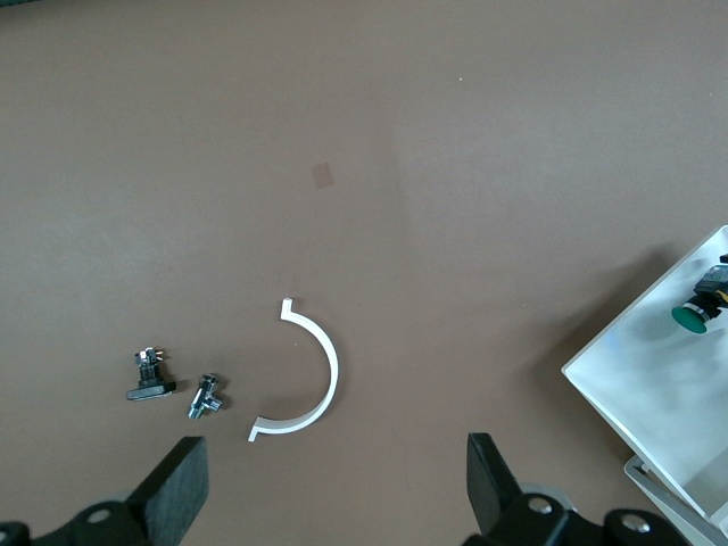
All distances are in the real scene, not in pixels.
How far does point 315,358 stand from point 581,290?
0.36 m

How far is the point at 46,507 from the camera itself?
0.60m

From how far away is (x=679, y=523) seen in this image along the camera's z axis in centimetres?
56.6

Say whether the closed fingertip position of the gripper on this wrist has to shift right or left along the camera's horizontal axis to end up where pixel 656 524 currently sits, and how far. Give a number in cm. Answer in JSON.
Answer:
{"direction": "right", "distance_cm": 7.2}

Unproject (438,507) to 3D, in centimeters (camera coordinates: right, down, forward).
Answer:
(9.8, 31.8, 60.6)

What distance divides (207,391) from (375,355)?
0.747 ft

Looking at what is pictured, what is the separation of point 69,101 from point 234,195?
0.24 meters

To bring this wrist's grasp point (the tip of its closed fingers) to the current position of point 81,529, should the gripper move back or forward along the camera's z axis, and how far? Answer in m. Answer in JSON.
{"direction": "back", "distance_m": 0.066}

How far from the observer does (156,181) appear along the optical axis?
57.0 centimetres

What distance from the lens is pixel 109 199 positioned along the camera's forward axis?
57.2 centimetres

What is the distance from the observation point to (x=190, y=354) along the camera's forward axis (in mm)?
589

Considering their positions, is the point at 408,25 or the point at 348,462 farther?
the point at 348,462

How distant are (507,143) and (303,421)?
1.480ft

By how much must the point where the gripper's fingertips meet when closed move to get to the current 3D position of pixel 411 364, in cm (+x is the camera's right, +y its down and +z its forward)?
(6.9, 5.4, 42.6)

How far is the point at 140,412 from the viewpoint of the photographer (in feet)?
1.95

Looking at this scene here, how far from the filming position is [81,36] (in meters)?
0.56

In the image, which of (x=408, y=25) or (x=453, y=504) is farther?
(x=453, y=504)

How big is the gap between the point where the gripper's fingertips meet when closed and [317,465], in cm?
48.2

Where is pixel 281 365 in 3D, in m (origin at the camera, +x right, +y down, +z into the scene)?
(-0.115, 0.118, 0.591)

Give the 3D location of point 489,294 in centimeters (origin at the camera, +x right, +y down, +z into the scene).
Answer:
(16.1, 2.1, 58.2)

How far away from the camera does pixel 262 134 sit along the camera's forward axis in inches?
22.26

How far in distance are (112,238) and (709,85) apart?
0.80 meters

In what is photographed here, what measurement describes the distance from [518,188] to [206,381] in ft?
1.58

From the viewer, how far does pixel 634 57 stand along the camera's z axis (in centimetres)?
55.6
